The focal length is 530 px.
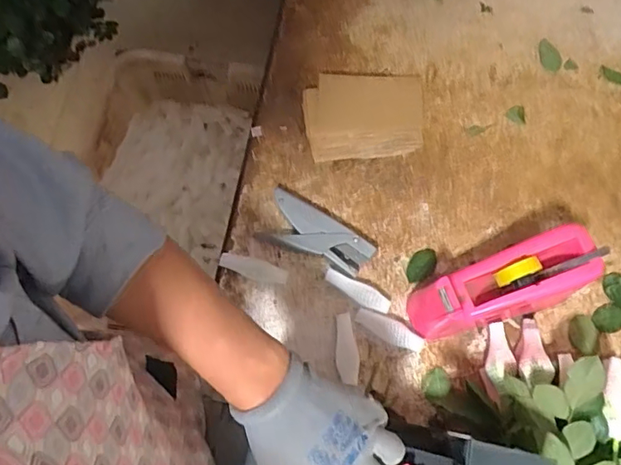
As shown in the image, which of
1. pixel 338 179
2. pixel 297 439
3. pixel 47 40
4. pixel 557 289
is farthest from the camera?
pixel 47 40

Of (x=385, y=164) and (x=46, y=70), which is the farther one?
(x=46, y=70)

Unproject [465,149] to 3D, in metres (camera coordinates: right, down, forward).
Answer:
(0.210, -0.113, 0.724)

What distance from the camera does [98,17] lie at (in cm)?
176.8

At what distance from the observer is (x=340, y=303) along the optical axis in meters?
0.666

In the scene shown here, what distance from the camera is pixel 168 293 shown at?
15.76 inches

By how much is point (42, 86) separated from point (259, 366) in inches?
63.27

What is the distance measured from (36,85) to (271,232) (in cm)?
134.6

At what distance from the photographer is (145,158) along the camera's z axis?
1.407 metres

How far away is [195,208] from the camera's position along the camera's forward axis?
50.66 inches

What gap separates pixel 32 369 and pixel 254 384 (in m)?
0.184

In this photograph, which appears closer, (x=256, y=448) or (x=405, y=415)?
(x=256, y=448)

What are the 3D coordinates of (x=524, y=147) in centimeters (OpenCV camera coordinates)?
(28.9, -11.5, 72.2)

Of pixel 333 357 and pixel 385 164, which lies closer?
pixel 333 357

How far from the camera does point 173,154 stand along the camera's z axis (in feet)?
4.563

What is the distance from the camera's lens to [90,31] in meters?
1.701

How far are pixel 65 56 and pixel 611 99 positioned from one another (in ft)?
5.231

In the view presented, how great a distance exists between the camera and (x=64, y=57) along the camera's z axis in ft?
5.631

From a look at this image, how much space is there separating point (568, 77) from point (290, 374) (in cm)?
61.9

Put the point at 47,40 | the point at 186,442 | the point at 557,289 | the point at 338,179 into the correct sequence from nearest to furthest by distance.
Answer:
the point at 186,442 < the point at 557,289 < the point at 338,179 < the point at 47,40

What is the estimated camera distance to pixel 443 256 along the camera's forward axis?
2.232ft

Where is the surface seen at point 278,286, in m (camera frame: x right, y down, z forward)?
(-0.040, 0.068, 0.668)

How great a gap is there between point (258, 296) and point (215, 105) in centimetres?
84.3
